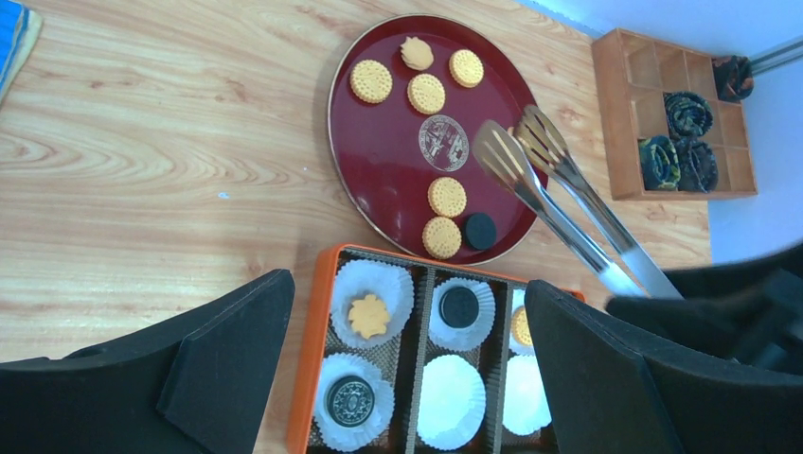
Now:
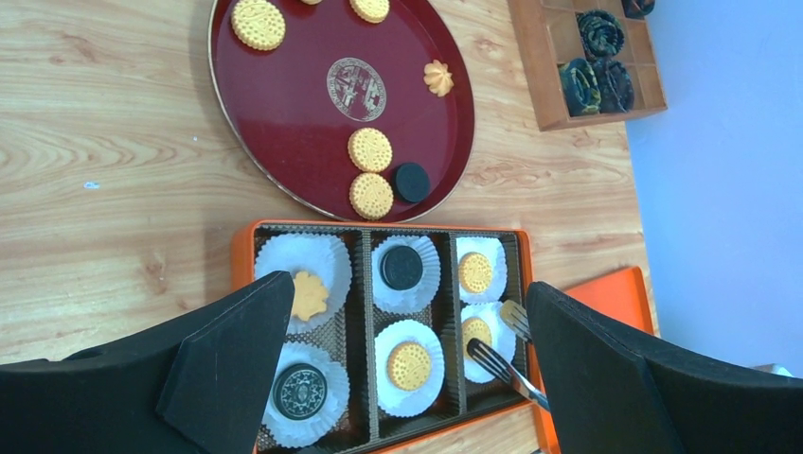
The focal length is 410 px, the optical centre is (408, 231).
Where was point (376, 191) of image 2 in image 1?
[446, 234]
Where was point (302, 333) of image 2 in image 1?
[361, 349]
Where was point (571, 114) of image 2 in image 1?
[646, 188]
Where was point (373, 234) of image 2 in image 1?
[438, 272]
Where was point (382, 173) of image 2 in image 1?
[454, 219]
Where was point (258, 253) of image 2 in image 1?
[337, 272]
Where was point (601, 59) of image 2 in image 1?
[685, 138]
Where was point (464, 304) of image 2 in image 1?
[512, 353]
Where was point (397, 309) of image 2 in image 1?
[448, 345]
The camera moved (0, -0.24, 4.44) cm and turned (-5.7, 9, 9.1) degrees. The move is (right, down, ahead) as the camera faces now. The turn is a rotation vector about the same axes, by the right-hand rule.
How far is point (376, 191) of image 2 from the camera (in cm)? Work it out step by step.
Match in image 1: (446, 234)
Lens distortion: small
Corrected for the turn = (446, 234) rotated by (5.7, -9, -9.1) degrees = (378, 192)
Parallax in x = 378 - 376 = 2 px, too small to triangulate
Depth by eye: about 42.3 cm
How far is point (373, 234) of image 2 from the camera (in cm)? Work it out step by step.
Match in image 1: (438, 272)
Lens distortion: small
Corrected for the turn = (438, 272) rotated by (5.7, -9, -9.1) degrees = (377, 231)
Parallax in x = 377 - 373 = 4 px, too small to triangulate
Depth by eye: about 40.0 cm
